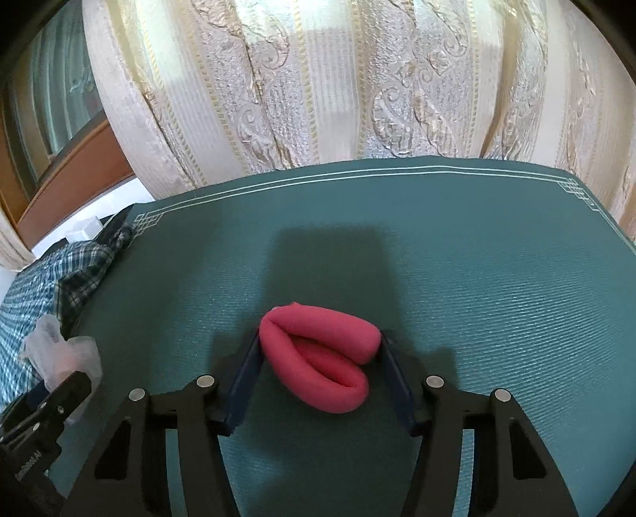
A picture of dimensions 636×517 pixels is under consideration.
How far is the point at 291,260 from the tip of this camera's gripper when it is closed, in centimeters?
8.0

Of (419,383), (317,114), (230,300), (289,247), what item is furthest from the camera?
(317,114)

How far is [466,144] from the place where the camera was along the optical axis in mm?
263

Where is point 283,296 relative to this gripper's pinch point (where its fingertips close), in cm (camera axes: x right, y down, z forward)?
(-2.5, -1.8, 4.0)

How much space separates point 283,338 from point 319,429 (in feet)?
0.172

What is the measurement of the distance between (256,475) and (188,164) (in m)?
0.359

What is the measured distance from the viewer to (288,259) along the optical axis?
0.194 meters

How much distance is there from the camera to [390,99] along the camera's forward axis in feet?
0.723

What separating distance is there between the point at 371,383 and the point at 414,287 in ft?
0.236

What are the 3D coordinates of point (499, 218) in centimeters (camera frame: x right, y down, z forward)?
(17.7, -4.9, 18.7)

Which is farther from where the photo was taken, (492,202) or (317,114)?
(317,114)

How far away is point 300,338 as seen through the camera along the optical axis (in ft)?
0.376

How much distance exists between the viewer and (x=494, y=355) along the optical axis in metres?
0.111

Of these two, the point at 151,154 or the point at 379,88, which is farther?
the point at 151,154

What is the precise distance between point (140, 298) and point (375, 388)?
222 millimetres

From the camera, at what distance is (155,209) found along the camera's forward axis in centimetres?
31.5

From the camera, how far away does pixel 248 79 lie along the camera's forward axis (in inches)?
8.15

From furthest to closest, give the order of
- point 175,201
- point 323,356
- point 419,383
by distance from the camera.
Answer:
point 175,201 → point 323,356 → point 419,383

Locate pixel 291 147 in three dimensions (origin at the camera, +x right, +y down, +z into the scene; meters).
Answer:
(-0.034, -0.156, 0.284)

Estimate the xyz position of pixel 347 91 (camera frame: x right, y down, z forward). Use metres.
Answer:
(0.033, -0.201, 0.223)

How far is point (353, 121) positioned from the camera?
252 mm

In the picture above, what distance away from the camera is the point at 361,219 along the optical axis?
0.701 feet

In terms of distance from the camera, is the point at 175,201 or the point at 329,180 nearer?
the point at 329,180

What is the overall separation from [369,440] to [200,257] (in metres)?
0.206

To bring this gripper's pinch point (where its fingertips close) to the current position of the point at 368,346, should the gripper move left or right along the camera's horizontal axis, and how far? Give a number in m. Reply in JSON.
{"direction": "right", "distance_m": 0.021}

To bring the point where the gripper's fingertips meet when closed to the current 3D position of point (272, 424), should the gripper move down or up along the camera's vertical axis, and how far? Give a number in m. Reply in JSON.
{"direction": "down", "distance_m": 0.046}

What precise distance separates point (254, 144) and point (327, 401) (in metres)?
0.295
